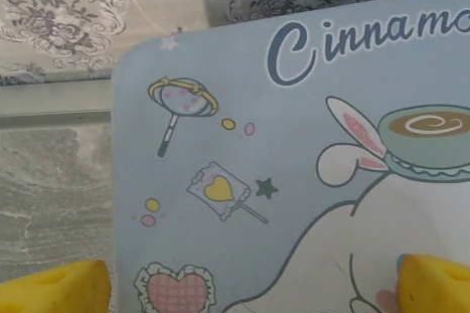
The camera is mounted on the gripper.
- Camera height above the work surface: 10.2 centimetres
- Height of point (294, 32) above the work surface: 0.0 centimetres
